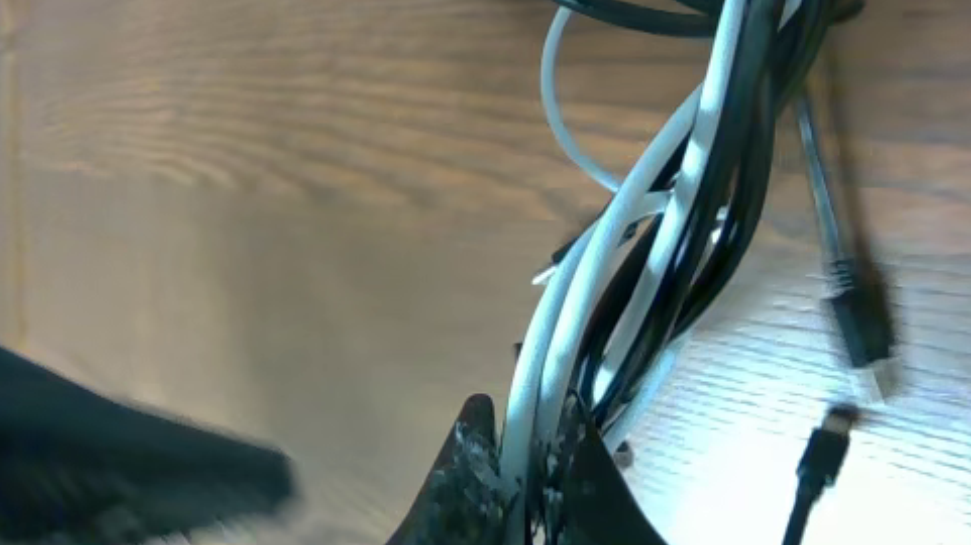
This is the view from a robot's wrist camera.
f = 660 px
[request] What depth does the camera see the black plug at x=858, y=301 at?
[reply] Approximately 19.7 cm.
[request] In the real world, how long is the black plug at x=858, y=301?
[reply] It's about 4.3 cm long.
